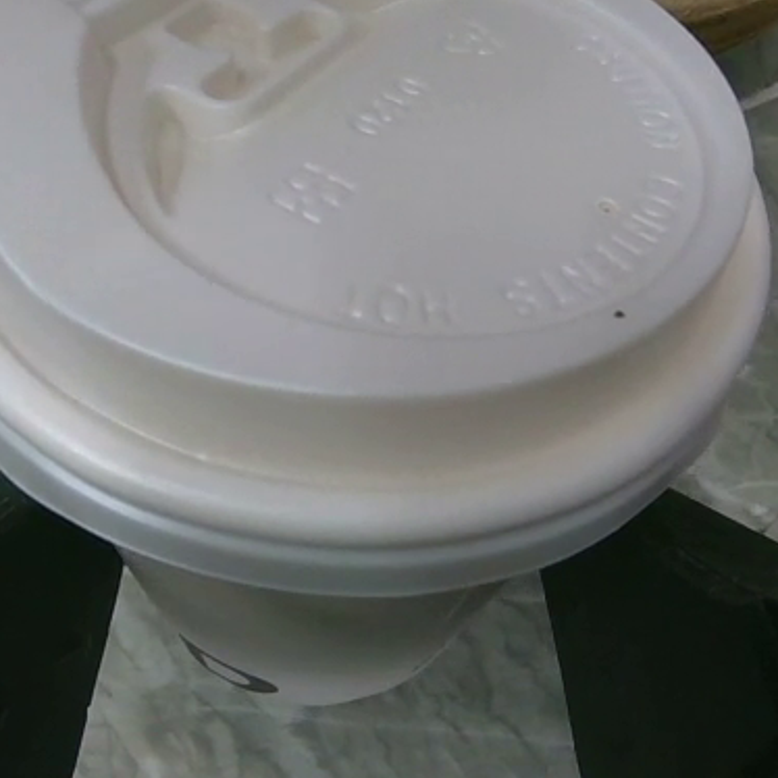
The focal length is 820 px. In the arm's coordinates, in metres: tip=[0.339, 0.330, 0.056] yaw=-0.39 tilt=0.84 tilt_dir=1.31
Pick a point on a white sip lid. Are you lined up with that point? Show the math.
White sip lid: at (338, 206)
Going straight down, the gripper lands at: (331, 429)
Offset right in the picture ≈ 0.015 m
Offset up in the picture ≈ 0.033 m
Picture right, in the arm's axes = (cos(yaw), sin(yaw)) = (cos(-0.39), sin(-0.39)) = (0.925, -0.380)
Picture up, in the arm's axes = (-sin(yaw), cos(yaw)) = (0.380, 0.925)
Move = offset right × picture right + offset up × picture up = 0.015 × (0.925, -0.380) + 0.033 × (0.380, 0.925) = (0.026, 0.025) m
Goal = tip + move = (0.339, 0.330) + (0.026, 0.025) = (0.365, 0.355) m
Distance to move = √(0.026² + 0.025²) = 0.036 m
Lined up (within 0.02 m)? 0.036 ≥ 0.02, so no
